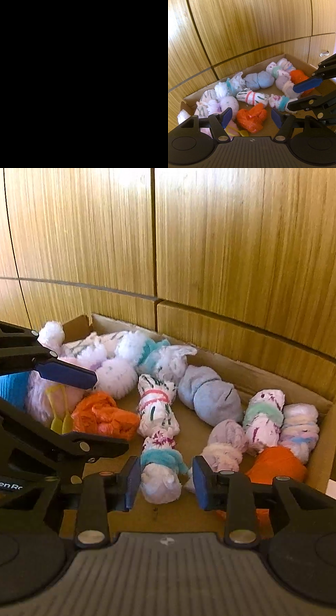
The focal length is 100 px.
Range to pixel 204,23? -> 14.1 cm
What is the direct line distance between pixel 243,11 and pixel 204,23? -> 8.1 cm
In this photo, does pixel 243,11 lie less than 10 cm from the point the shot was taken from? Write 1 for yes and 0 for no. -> 0
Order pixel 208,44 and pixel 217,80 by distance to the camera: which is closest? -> Pixel 208,44
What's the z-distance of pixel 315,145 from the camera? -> 4.3 cm
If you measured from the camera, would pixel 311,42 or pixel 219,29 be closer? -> Pixel 219,29
